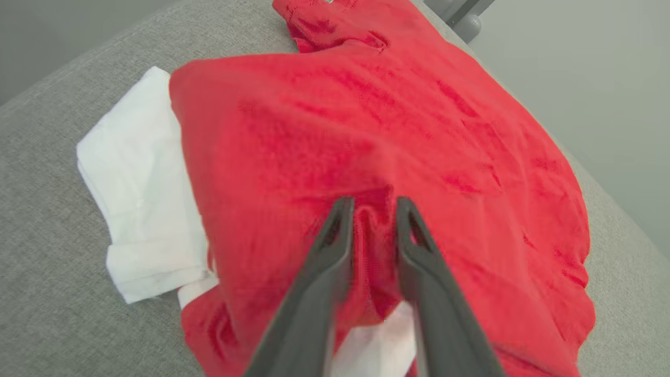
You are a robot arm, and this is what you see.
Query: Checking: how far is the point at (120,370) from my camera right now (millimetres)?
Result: About 123 millimetres
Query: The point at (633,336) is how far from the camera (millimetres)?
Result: About 201 millimetres
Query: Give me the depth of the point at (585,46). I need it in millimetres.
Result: About 435 millimetres
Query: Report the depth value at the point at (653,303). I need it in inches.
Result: About 8.7 inches
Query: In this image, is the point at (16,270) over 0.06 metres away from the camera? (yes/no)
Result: Yes
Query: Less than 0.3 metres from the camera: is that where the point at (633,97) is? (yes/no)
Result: No
